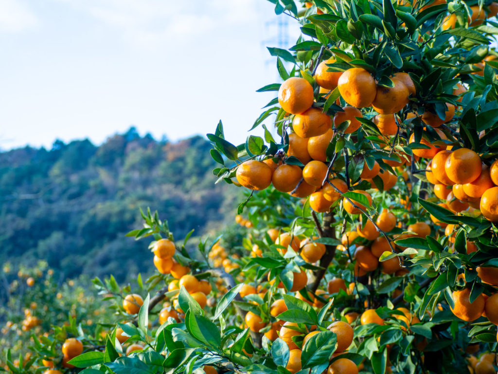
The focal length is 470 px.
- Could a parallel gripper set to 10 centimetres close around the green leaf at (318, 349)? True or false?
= True.
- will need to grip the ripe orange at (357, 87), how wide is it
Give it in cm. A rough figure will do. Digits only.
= 7
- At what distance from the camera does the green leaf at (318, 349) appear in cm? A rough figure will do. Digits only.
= 75
